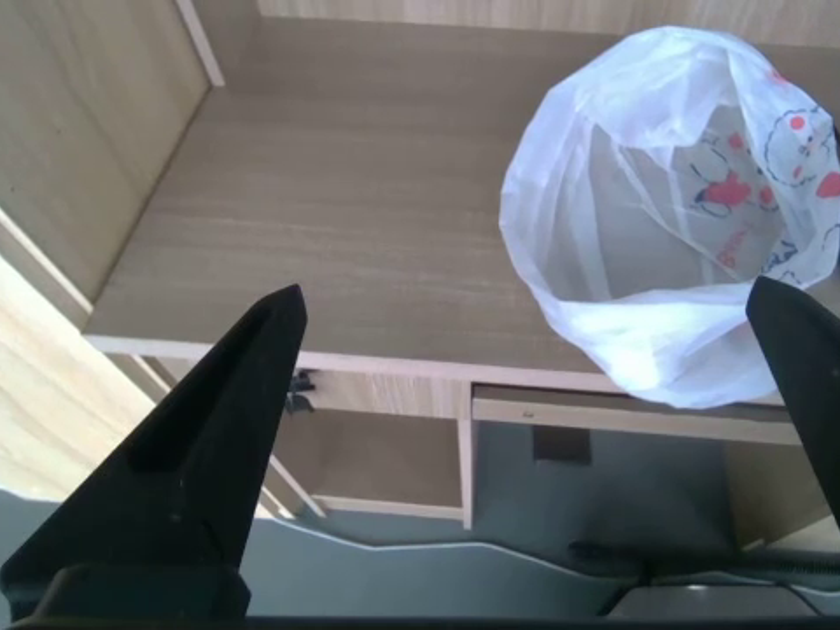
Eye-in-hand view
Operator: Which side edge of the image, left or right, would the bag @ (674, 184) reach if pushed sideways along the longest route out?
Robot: left
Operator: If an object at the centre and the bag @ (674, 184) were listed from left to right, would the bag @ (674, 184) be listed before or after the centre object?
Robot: after
